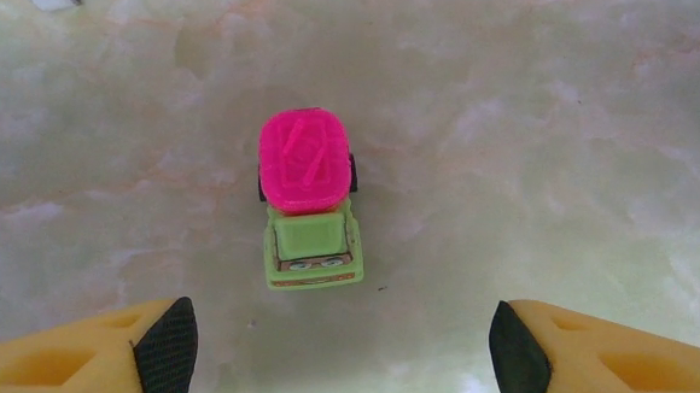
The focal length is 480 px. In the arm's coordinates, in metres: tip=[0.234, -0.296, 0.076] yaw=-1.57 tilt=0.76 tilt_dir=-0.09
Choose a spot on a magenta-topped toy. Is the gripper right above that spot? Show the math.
Magenta-topped toy: at (307, 200)
Going straight down, the gripper lands at: (331, 284)
Error right in the picture ≈ -0.008 m
Error up in the picture ≈ 0.022 m
Picture right, in the arm's axes = (cos(yaw), sin(yaw)) = (cos(-1.57), sin(-1.57)) = (0.001, -1.000)
Picture up, in the arm's axes = (-sin(yaw), cos(yaw)) = (1.000, 0.001)
Move = error right · picture right + error up · picture up = -0.008 · (0.001, -1.000) + 0.022 · (1.000, 0.001) = (0.022, 0.008) m
Goal = tip + move = (0.234, -0.296) + (0.022, 0.008) = (0.256, -0.288) m
Length of the move = √(0.022² + 0.008²) = 0.023 m
Lined up (within 0.02 m)? 0.023 ≥ 0.02, so no
